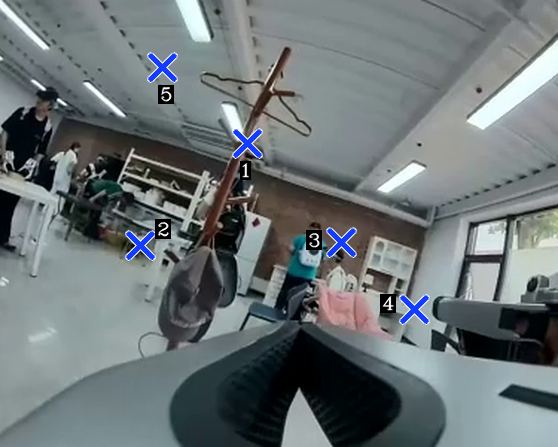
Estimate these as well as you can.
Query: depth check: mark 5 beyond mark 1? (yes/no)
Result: Yes
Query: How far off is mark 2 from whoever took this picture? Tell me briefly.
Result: From the lens, mark 2 is about 13 ft away.
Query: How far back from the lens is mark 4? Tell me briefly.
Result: The depth at mark 4 is 13 ft.
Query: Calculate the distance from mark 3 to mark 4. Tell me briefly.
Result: The distance separating mark 3 and mark 4 is roughly 7 ft.
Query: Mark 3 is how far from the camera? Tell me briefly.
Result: In camera coordinates, mark 3 has a depth of 15 ft.
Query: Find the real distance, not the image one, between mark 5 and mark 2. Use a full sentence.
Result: Taking depth into account, mark 5 and mark 2 are 10 ft apart.
